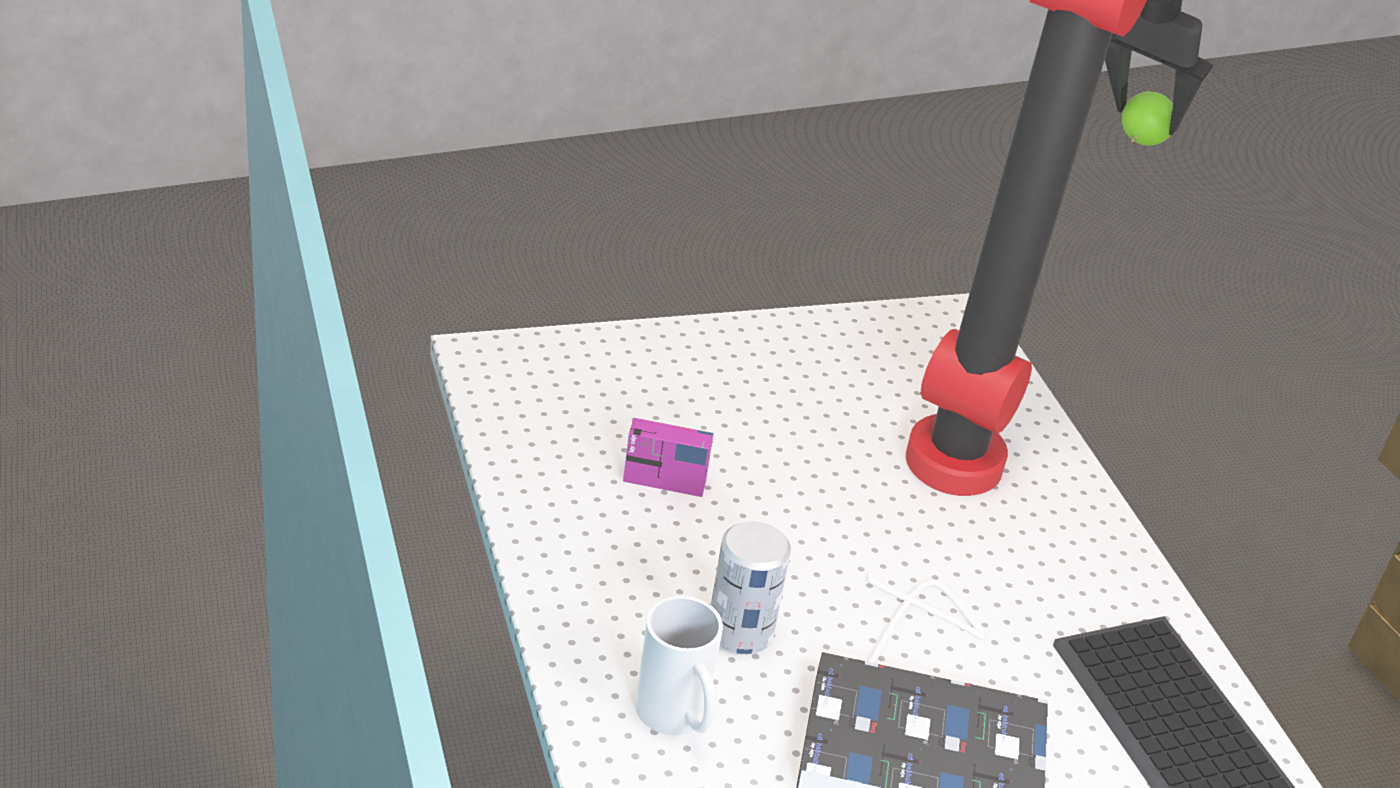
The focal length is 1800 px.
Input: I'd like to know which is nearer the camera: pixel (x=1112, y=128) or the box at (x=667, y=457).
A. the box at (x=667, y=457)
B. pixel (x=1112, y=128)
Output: A
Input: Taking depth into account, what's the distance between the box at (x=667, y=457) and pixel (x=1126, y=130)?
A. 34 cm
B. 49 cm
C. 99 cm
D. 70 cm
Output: D
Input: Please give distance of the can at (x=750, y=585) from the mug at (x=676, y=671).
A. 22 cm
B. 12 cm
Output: B
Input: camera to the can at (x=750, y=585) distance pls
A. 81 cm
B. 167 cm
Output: B
